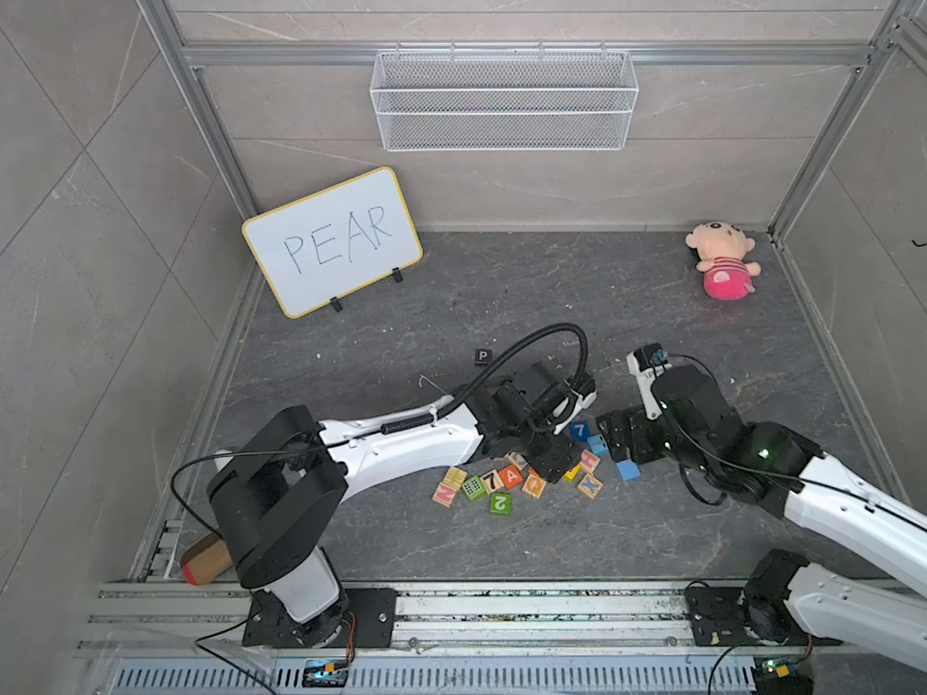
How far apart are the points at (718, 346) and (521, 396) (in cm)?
56.3
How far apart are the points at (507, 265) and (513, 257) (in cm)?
2.4
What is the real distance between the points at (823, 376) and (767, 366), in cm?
9.8
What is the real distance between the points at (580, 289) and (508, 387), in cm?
50.1
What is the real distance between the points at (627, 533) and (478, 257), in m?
0.62
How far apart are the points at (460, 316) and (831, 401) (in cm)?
69.1
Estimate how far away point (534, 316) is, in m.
1.08
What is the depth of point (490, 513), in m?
0.84
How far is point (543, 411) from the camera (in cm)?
67.4
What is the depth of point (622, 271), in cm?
116.2
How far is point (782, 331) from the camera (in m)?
1.07
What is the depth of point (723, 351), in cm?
104.3
